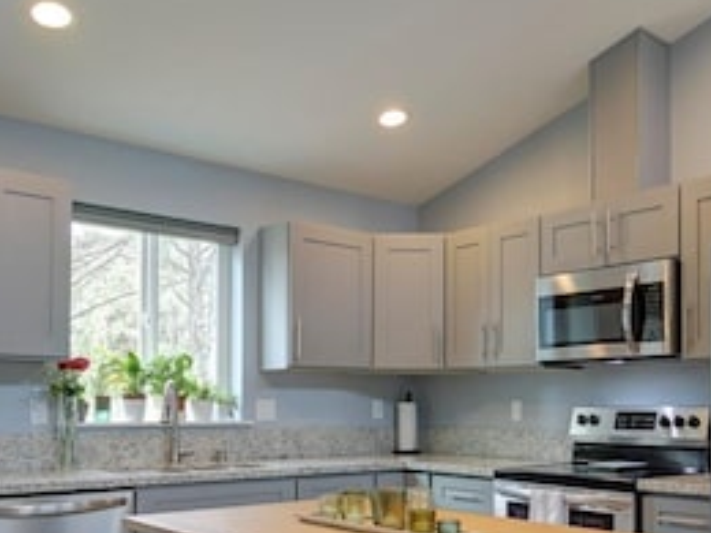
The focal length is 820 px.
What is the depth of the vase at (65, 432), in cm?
380.3
